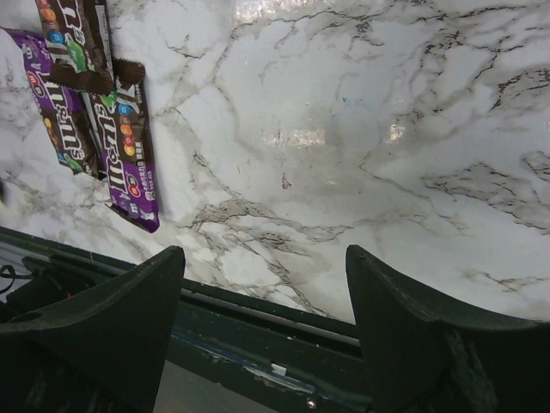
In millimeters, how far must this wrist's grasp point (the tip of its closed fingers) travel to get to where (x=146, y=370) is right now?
64

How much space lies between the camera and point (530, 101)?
0.427ft

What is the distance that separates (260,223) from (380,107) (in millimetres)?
115

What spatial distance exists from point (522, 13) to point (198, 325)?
360 mm

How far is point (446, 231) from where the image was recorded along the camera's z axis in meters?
0.173

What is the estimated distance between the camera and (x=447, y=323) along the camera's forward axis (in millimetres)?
63

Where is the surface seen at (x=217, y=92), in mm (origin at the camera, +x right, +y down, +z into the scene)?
(-36, -70, 203)

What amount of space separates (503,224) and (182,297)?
29.6cm

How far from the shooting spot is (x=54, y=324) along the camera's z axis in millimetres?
66

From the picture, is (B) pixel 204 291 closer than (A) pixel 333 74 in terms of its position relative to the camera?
No

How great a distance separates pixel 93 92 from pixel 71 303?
0.631 feet

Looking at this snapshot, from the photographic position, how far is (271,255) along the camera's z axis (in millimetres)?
249

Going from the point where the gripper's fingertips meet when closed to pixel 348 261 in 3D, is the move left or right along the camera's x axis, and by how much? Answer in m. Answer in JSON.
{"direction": "right", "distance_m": 0.036}

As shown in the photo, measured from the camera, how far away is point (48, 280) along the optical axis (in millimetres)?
489

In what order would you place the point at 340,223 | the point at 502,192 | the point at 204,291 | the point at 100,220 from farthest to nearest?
1. the point at 100,220
2. the point at 204,291
3. the point at 340,223
4. the point at 502,192

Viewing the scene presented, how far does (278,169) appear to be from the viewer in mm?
208

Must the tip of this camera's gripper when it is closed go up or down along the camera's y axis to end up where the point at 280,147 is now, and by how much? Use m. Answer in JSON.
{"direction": "up", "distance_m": 0.055}

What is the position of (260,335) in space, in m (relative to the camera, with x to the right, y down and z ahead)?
(-0.015, 0.117, 0.312)

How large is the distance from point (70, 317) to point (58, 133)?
273 mm

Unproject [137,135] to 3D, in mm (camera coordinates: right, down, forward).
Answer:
(-102, -53, 244)

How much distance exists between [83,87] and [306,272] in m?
0.204

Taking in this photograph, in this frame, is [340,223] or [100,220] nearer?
[340,223]

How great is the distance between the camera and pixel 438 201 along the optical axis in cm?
16.8

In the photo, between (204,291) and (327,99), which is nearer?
(327,99)

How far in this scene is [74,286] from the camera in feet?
1.570

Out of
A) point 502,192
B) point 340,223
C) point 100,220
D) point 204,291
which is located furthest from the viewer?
point 100,220

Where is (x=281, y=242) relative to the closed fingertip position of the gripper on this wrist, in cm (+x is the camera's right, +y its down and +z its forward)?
(0.9, 0.4, 8.8)
